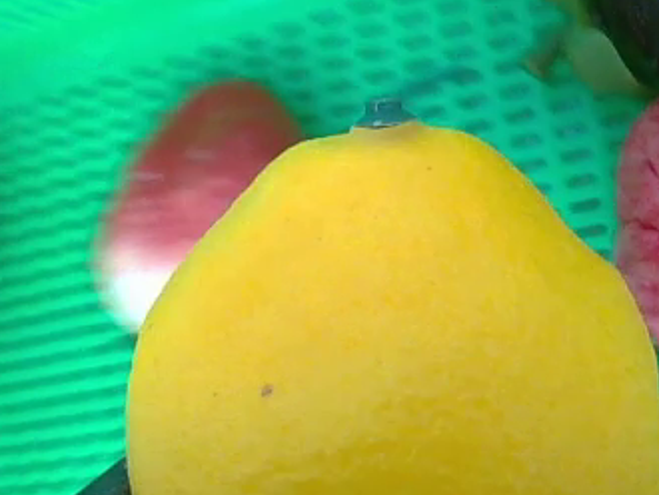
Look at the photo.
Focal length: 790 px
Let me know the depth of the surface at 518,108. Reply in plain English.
Maybe 20.2 cm.

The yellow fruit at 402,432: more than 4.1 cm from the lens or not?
yes

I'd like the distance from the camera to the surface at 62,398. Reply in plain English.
I'd estimate 25.7 cm.

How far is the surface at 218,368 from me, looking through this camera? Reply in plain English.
7.5 cm.

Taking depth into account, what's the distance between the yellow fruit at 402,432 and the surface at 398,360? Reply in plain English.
Best guess: 0.6 cm.

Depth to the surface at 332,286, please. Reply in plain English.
7.4 cm, roughly.

